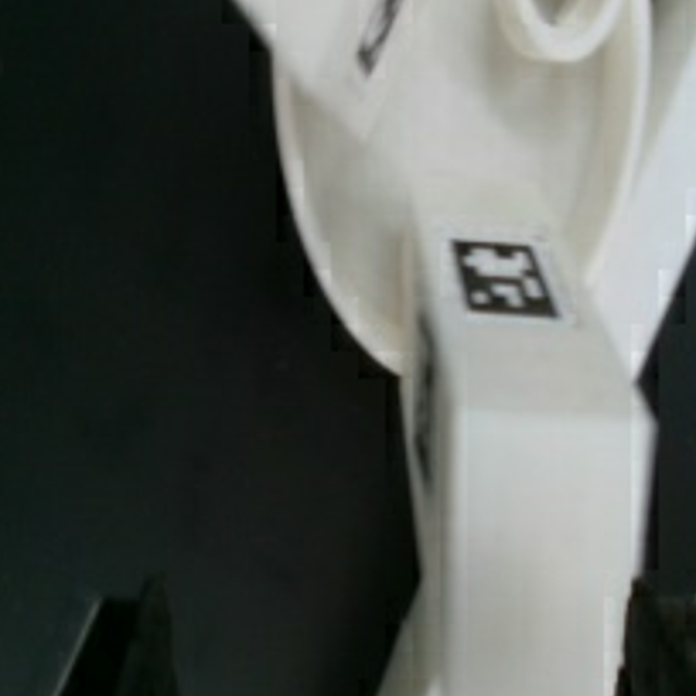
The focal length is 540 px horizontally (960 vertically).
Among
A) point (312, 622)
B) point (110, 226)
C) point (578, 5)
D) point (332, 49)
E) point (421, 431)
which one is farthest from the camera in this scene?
point (312, 622)

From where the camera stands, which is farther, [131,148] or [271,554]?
[271,554]

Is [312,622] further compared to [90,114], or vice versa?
[312,622]

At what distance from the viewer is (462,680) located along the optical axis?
0.101m

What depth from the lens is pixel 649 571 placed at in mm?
202

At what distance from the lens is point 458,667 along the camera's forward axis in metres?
0.101

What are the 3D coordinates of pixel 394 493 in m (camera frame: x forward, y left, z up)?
(0.194, -0.017, -0.030)

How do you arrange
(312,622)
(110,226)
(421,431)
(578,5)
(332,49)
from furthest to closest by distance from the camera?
(312,622), (110,226), (578,5), (421,431), (332,49)

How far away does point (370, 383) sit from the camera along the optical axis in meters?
0.187

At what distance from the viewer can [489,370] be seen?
0.100 m

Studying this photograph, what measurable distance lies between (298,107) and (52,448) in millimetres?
109

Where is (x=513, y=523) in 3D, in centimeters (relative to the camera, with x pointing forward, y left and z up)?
(9.6, -3.0, -1.8)

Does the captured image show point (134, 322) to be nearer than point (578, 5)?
No

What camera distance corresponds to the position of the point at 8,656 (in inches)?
7.79

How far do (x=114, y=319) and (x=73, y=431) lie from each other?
0.089ft

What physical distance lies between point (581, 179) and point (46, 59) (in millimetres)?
167

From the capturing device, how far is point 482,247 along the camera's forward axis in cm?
12.8

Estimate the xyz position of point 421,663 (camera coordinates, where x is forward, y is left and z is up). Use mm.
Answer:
(182, -25, -60)

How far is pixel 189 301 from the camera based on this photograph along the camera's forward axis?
180mm

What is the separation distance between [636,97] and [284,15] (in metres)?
0.112

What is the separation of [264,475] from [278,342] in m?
0.028

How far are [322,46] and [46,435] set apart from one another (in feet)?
0.485

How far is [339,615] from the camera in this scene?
7.91 inches
